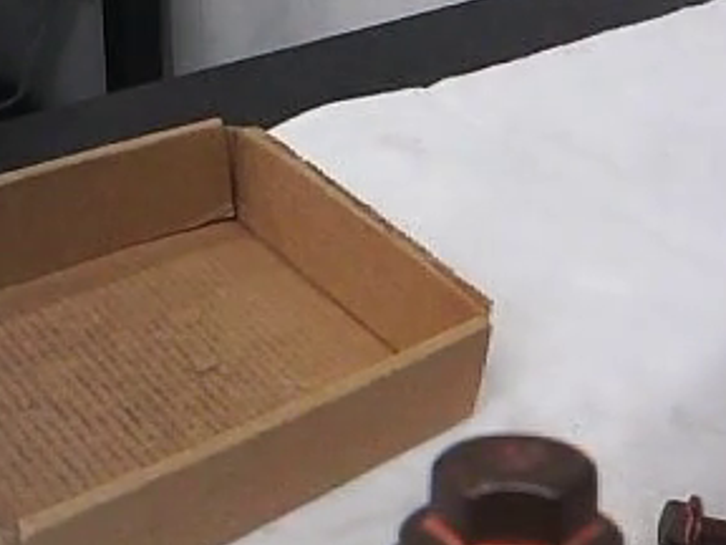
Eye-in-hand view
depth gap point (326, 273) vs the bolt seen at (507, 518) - 34.8 centimeters
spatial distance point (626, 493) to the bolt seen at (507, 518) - 28.6 centimeters
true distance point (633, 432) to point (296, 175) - 15.4 centimeters
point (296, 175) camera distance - 45.7 centimeters
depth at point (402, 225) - 49.8 centimeters
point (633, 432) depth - 40.0 centimeters
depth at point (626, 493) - 37.7 centimeters
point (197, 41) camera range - 157.9 centimeters
